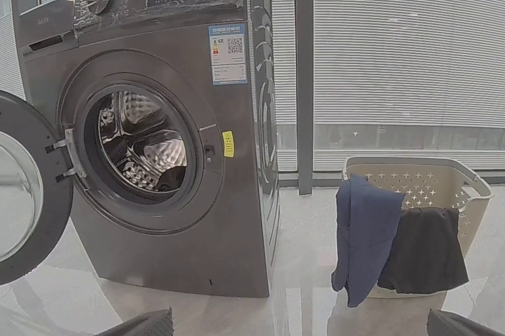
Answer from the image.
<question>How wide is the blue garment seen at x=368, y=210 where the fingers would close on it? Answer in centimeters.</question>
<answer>It measures about 12.0 centimeters.</answer>
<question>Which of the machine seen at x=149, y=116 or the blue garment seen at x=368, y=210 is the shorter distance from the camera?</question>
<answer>It's the blue garment.</answer>
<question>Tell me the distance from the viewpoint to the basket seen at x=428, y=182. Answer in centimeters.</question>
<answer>Around 81.8 centimeters.</answer>
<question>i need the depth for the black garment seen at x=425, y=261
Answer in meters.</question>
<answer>Approximately 0.598 meters.</answer>
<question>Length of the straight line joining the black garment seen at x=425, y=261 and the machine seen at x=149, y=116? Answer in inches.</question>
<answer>Approximately 36.0 inches.</answer>
